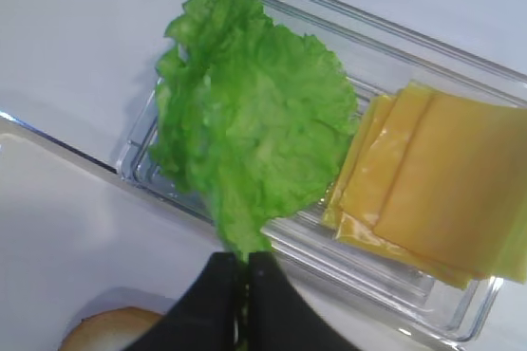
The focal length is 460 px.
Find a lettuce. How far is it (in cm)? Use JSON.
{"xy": [256, 102], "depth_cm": 26.8}
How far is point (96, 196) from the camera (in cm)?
31.7
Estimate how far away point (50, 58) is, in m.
0.334
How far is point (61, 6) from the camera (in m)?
0.338
